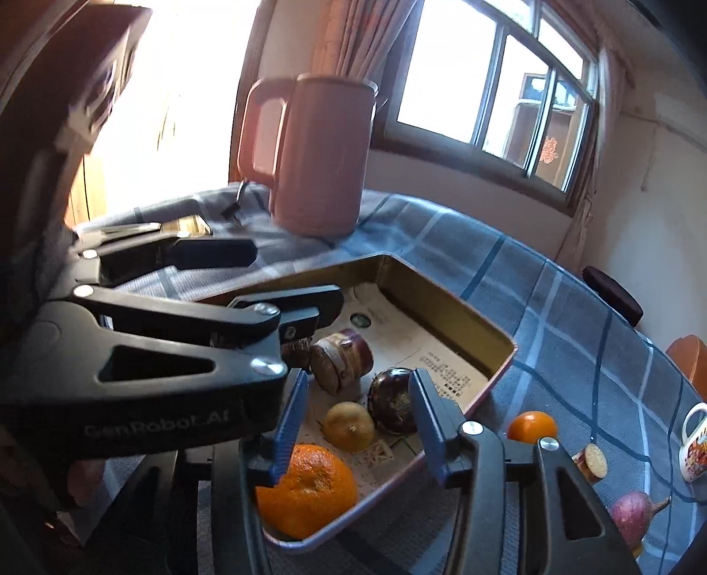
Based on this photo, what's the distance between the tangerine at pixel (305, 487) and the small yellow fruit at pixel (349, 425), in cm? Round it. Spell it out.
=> Five centimetres.
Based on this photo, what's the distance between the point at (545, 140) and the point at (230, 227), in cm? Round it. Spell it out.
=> Two hundred four centimetres.
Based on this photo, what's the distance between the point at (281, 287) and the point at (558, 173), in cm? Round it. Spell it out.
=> Two hundred twenty-nine centimetres.
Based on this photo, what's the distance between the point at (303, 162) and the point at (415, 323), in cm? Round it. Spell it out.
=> Twenty-five centimetres.
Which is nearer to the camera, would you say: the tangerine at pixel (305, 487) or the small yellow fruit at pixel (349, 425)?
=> The tangerine.
